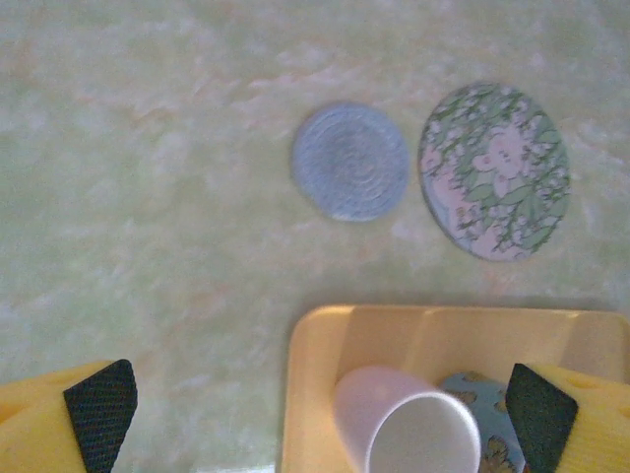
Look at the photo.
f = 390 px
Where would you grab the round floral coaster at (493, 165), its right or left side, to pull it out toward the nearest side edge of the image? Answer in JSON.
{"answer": "right"}
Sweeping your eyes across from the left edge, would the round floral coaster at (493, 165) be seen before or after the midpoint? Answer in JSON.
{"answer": "after"}
